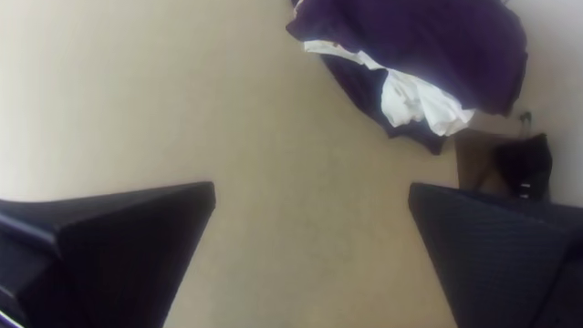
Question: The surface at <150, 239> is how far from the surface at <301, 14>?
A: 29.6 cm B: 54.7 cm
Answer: A: 29.6 cm

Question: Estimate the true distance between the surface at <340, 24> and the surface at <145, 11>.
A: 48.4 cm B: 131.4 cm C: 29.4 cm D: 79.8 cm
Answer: C: 29.4 cm

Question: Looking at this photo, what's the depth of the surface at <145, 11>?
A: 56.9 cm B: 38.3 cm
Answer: B: 38.3 cm

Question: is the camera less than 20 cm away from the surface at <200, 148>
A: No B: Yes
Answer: A: No

